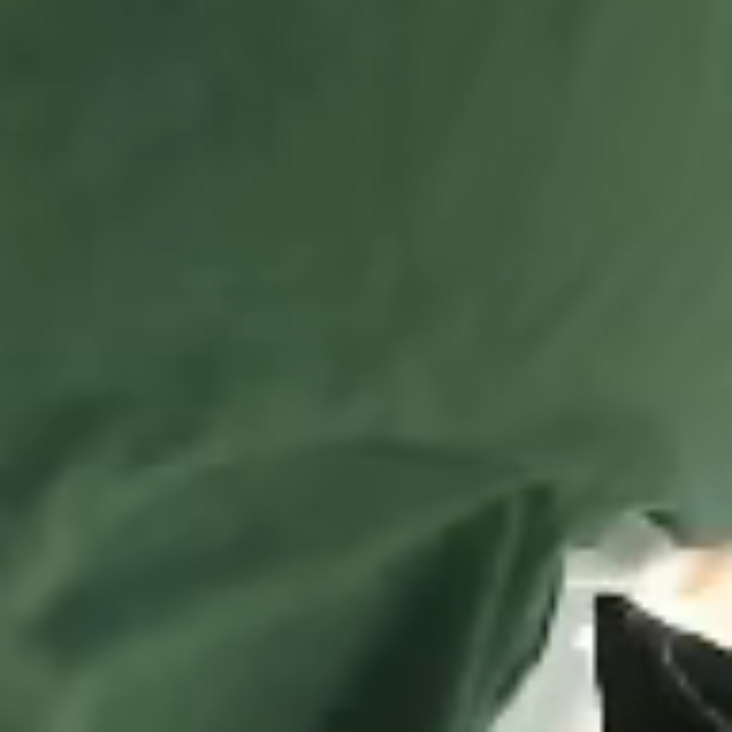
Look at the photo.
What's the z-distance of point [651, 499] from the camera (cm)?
approximately 44.9 cm
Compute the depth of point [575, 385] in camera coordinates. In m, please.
approximately 0.376 m
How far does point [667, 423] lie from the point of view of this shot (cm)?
approximately 43.4 cm
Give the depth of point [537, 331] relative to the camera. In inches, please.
approximately 13.8 in
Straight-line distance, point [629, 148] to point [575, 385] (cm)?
approximately 5.6 cm
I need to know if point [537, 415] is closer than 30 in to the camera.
yes
